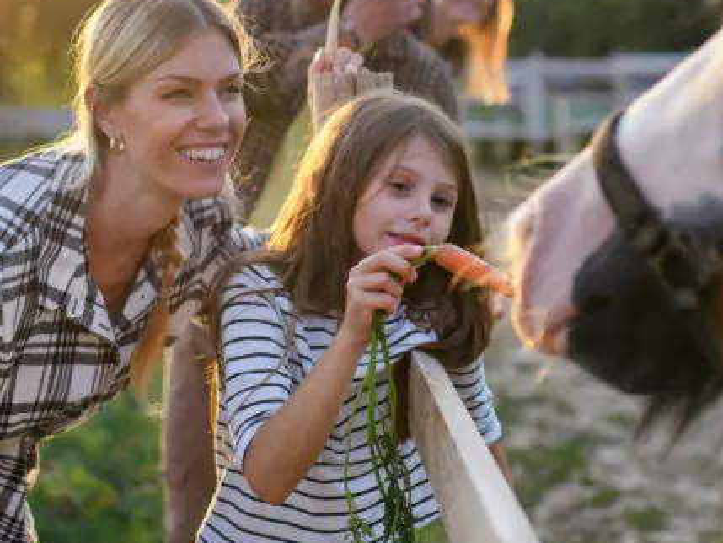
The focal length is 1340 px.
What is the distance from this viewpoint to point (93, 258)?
232cm

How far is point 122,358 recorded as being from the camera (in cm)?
235

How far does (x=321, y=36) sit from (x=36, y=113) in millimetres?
11149

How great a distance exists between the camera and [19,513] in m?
2.41

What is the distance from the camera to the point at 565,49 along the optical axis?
2727cm

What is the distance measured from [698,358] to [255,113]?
4.95 feet

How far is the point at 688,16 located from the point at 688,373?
1.31m

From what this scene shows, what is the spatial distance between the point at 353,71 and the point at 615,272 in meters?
0.66

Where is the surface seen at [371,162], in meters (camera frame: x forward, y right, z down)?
(2.21, 0.02, -0.18)

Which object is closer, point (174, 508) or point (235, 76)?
point (235, 76)

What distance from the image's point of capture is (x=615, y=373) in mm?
2631

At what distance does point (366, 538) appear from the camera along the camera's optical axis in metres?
2.28

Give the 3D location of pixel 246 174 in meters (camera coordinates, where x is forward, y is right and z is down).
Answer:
(3.65, -0.31, -0.26)

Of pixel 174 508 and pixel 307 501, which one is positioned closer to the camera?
pixel 307 501

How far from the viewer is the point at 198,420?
344 centimetres

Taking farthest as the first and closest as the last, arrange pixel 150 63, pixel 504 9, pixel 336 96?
1. pixel 504 9
2. pixel 336 96
3. pixel 150 63

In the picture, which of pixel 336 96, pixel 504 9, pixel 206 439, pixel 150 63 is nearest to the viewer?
pixel 150 63

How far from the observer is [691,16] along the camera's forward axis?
3.57 meters

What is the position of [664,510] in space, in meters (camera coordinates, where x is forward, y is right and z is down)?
(5.41, 1.21, 0.95)

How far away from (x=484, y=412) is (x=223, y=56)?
0.78 m

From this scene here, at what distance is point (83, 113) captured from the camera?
231cm

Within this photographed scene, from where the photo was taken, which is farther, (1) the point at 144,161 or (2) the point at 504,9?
(2) the point at 504,9

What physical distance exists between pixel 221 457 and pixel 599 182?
850 mm
